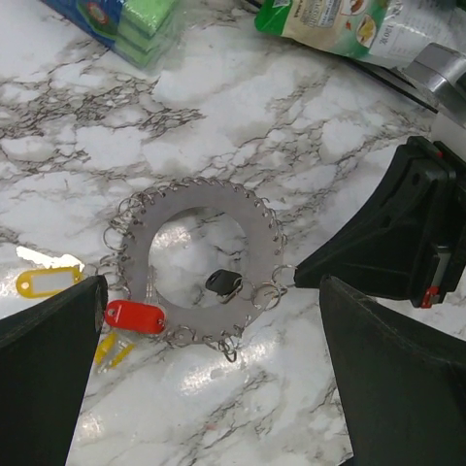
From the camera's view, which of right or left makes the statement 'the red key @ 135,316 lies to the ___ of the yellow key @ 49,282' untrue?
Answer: left
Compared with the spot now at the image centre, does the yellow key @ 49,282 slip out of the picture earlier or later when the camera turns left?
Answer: later
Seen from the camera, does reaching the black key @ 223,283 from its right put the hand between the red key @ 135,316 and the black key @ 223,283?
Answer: no
